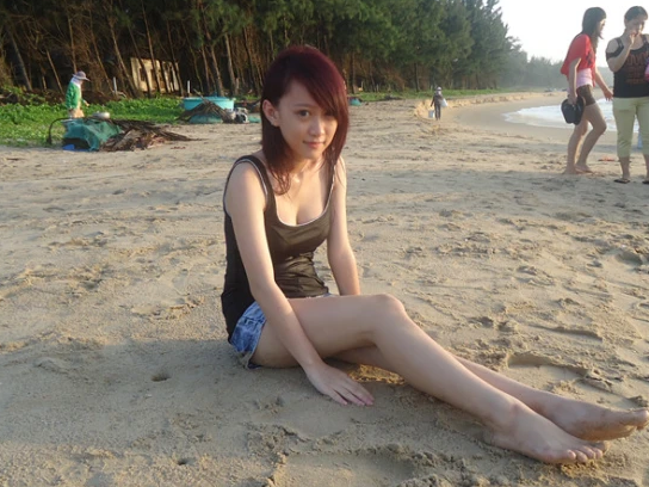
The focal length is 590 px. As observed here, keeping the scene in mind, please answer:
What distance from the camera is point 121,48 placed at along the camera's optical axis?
23.4 m

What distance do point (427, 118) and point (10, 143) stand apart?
13.6m

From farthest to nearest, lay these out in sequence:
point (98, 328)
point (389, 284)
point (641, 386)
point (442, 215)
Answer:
point (442, 215)
point (389, 284)
point (98, 328)
point (641, 386)

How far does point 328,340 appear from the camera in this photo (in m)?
2.05

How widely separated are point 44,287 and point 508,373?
2.41 metres

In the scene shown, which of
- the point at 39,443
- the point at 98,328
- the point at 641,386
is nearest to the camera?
the point at 39,443

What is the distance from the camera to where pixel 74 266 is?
11.5 feet

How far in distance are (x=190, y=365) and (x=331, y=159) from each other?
99 centimetres

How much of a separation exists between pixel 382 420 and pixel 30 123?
1358cm

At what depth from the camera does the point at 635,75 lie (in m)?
6.03

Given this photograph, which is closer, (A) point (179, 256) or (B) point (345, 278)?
(B) point (345, 278)

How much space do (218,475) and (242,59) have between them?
27.5 metres

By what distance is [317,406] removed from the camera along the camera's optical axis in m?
1.98

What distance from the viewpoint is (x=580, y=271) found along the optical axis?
3470 millimetres

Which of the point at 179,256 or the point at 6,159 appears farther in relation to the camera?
the point at 6,159

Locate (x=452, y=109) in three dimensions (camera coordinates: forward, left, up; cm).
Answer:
(3247, -697, 729)

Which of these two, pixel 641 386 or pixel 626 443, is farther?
pixel 641 386

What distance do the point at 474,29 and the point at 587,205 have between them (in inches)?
2102

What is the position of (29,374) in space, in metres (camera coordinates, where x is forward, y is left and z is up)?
(2.20, 1.13, -0.50)

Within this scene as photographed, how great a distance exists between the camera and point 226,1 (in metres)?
22.2

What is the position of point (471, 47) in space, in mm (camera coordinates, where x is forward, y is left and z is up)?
(51820, -12732, 16956)

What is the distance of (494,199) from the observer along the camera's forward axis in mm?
5345

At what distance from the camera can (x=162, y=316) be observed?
280cm
